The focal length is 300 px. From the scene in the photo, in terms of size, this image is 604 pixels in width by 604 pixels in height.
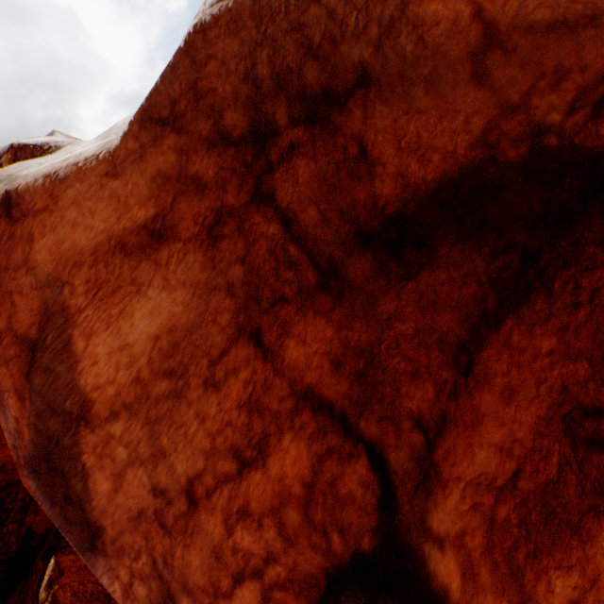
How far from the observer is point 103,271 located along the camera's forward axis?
9.58 feet

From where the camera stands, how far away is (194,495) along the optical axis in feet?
7.72

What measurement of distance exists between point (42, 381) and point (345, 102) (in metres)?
3.44

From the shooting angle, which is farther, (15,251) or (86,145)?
(86,145)

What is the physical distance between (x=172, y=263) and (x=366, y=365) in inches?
81.4

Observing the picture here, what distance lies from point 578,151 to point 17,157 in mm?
8931

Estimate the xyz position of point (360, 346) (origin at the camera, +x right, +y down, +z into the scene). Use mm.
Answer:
(389, 300, 2021)

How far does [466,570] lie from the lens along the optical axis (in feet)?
4.98

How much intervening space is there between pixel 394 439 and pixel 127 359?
7.84 feet

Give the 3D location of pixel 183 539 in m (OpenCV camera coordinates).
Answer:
(-0.91, 1.83, 2.33)

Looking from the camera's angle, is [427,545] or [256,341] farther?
[256,341]

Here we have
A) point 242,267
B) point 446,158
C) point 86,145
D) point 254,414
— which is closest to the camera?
point 446,158

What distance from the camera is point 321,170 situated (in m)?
2.12

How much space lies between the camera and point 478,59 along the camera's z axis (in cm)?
172

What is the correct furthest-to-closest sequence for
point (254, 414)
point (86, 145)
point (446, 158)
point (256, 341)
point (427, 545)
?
point (86, 145)
point (256, 341)
point (254, 414)
point (446, 158)
point (427, 545)

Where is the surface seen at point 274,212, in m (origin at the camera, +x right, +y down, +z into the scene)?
(-0.22, -0.71, 2.41)

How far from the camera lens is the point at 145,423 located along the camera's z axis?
105 inches

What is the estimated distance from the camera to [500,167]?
1.73 metres

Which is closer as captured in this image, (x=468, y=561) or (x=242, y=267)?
(x=468, y=561)

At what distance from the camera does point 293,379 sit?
2189mm

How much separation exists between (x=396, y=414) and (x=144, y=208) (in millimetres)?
2873

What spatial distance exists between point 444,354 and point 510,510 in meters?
0.80

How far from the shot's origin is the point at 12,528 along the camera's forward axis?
10359 millimetres
